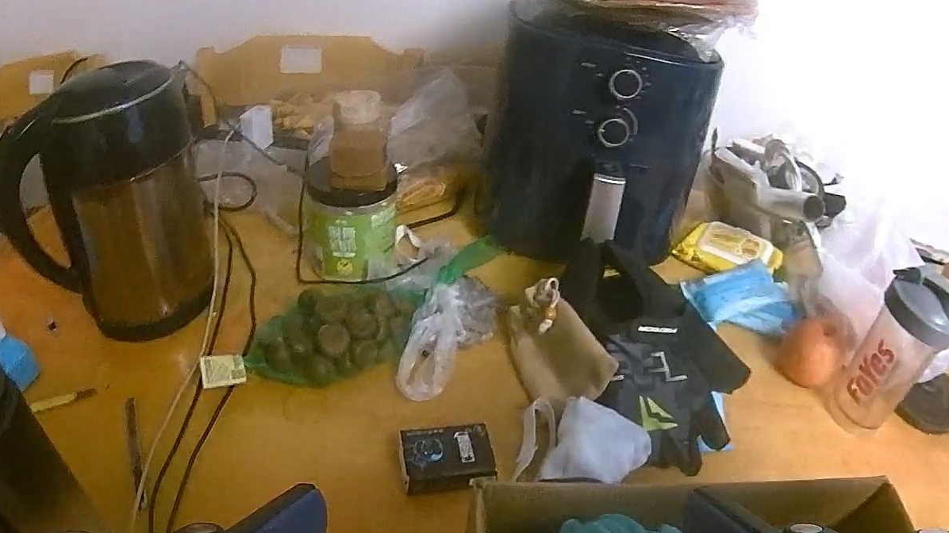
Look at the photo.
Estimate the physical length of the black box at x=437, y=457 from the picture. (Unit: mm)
close to 71 mm

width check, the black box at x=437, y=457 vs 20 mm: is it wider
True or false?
true

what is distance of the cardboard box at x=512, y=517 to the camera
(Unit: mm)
Looks like 288 mm.

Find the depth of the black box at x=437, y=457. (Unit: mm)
Approximately 440 mm.

